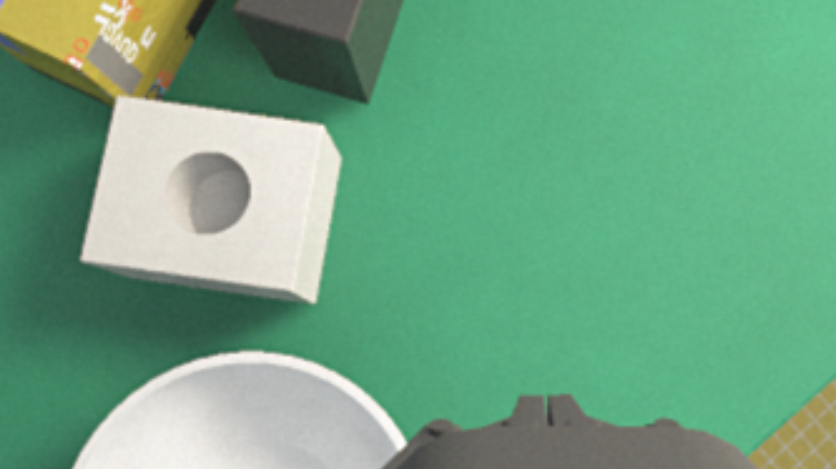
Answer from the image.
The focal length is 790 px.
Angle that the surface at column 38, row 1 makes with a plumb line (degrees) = 90
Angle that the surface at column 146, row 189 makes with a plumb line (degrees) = 90
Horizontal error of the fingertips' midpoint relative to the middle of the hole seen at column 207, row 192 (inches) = 4.8
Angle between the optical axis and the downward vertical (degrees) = 12
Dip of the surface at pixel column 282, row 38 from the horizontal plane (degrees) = 90
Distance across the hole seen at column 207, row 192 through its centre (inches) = 1.1
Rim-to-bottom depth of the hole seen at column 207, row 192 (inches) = 0.9
